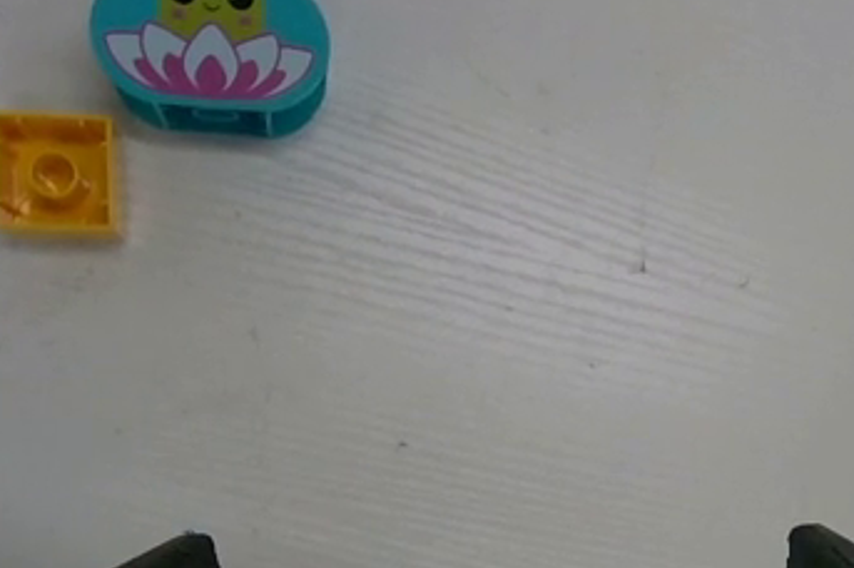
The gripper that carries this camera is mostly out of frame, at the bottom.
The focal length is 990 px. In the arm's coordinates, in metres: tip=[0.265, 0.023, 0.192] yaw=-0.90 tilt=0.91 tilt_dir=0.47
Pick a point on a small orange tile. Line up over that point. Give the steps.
Small orange tile: pixel (51, 163)
Where the gripper would land: (392, 493)
Offset right in the picture ≈ -0.096 m
Offset up in the picture ≈ 0.095 m
Picture right, in the arm's axes = (cos(yaw), sin(yaw)) = (cos(-0.90), sin(-0.90)) = (0.622, -0.783)
Picture up, in the arm's axes = (-sin(yaw), cos(yaw)) = (0.783, 0.622)
Move = offset right × picture right + offset up × picture up = -0.096 × (0.622, -0.783) + 0.095 × (0.783, 0.622) = (0.015, 0.134) m
New position = tip + move = (0.265, 0.023) + (0.015, 0.134) = (0.280, 0.157) m
Length of the move = √(0.015² + 0.134²) = 0.135 m
Already lined up (within 0.02 m)? 0.135 ≥ 0.02, so no
